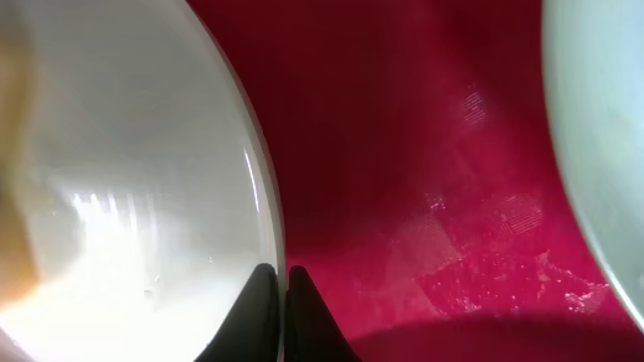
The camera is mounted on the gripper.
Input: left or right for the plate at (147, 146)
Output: Left.
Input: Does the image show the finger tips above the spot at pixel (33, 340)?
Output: Yes.
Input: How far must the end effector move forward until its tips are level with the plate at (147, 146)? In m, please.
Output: About 0.028 m.
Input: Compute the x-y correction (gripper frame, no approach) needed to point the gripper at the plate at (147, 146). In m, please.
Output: Left by 0.037 m / up by 0.022 m.
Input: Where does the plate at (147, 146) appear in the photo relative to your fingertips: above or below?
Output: Above.
